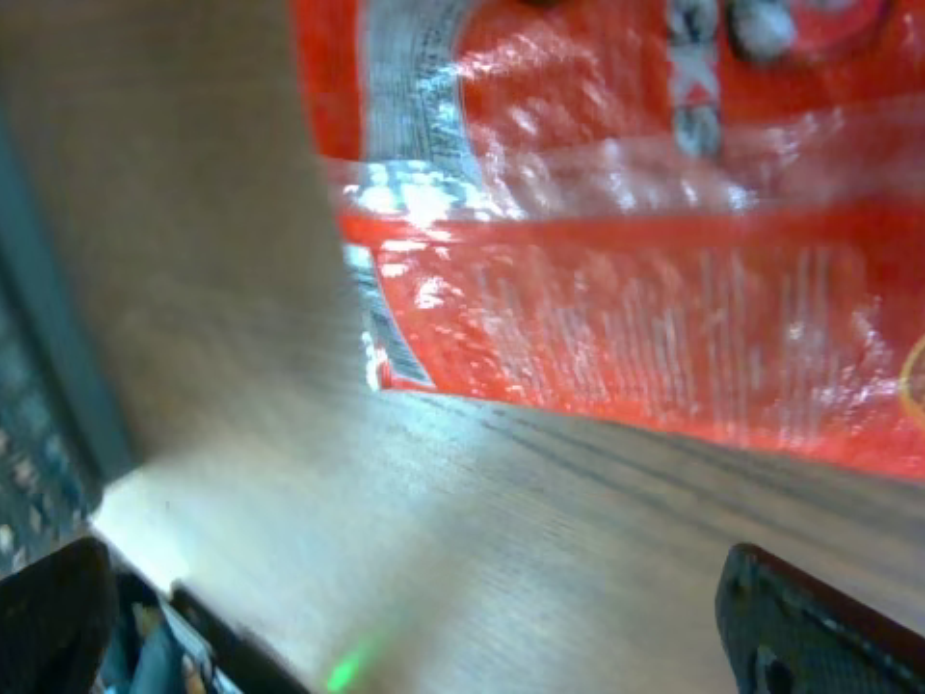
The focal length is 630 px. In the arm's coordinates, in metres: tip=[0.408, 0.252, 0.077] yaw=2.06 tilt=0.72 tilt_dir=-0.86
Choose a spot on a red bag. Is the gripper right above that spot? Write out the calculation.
Red bag: at (687, 199)
Spot straight below the gripper: (577, 413)
Gap right in the image ≈ 0.013 m
Gap up in the image ≈ 0.050 m
Image right, in the arm's axes = (cos(yaw), sin(yaw)) = (cos(2.06), sin(2.06)) = (-0.470, 0.883)
Image up, in the arm's axes = (-sin(yaw), cos(yaw)) = (-0.883, -0.470)
Move = gap right × image right + gap up × image up = 0.013 × (-0.470, 0.883) + 0.050 × (-0.883, -0.470) = (-0.050, -0.012) m
Goal = tip + move = (0.408, 0.252) + (-0.050, -0.012) = (0.358, 0.240) m
Length of the move = √((-0.050)² + (-0.012)²) = 0.051 m
Lined up (within 0.02 m)? 0.051 ≥ 0.02, so no
